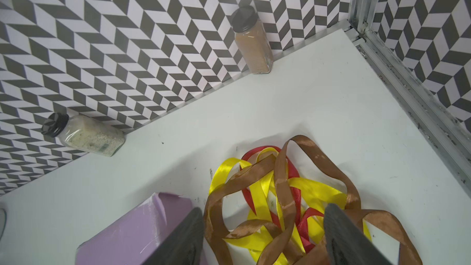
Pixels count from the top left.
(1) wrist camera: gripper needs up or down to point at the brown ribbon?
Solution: down
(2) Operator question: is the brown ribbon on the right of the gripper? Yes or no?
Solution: yes
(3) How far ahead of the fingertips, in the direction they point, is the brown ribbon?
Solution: 6.0 centimetres
